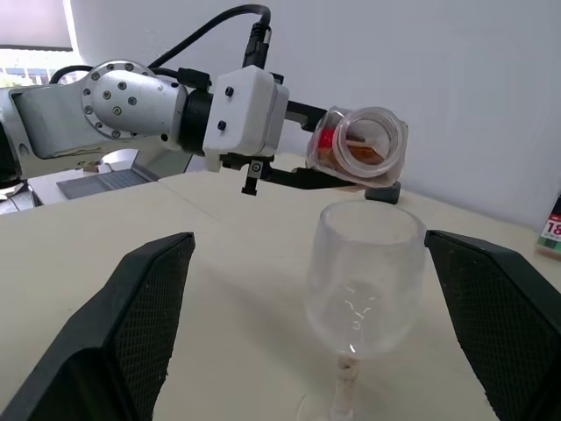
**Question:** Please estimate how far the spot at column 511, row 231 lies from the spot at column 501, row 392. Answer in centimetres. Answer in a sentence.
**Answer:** The real-world distance between the spot at column 511, row 231 and the spot at column 501, row 392 is approximately 63.0 centimetres.

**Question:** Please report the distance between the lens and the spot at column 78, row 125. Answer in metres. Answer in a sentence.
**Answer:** The estimated depth of the spot at column 78, row 125 from the camera is 0.229 metres.

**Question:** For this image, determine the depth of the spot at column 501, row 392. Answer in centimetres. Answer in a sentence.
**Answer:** Relative to the camera, the spot at column 501, row 392 sits at a depth of 6.9 centimetres.

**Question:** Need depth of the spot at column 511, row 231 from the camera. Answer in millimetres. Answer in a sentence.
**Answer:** The spot at column 511, row 231 is at a depth of 589 millimetres.

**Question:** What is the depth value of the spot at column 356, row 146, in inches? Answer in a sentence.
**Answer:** The camera sees the spot at column 356, row 146 at a depth of 8.1 inches.

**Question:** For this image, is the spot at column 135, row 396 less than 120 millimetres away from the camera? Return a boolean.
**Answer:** True

